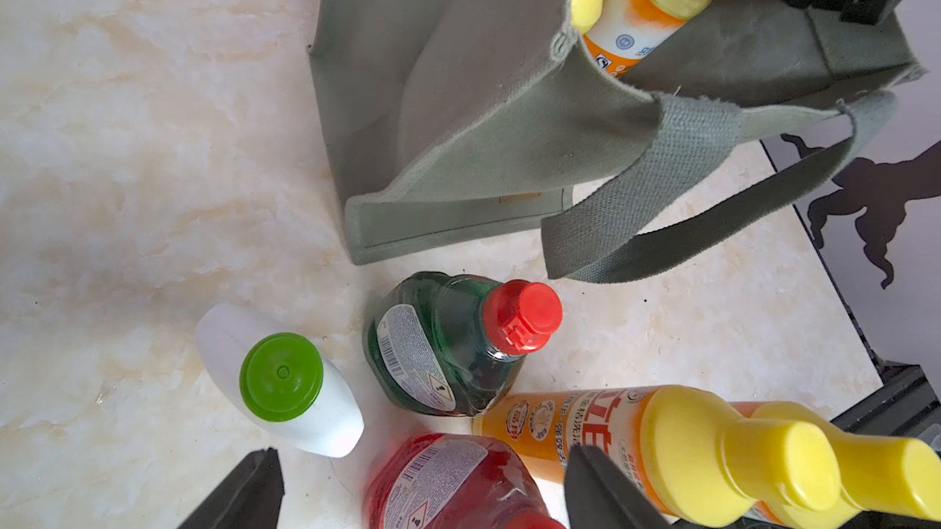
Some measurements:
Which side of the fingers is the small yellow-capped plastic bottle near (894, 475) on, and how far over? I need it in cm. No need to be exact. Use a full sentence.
For the fingers to line up with the small yellow-capped plastic bottle near (894, 475), the hand should shift 19 cm to the right.
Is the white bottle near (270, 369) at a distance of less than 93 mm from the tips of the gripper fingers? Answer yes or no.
Yes
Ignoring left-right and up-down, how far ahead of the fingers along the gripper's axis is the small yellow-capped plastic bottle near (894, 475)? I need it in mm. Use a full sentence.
In the pointing direction, the distance still to close between the jaws and the small yellow-capped plastic bottle near (894, 475) is 48 mm.
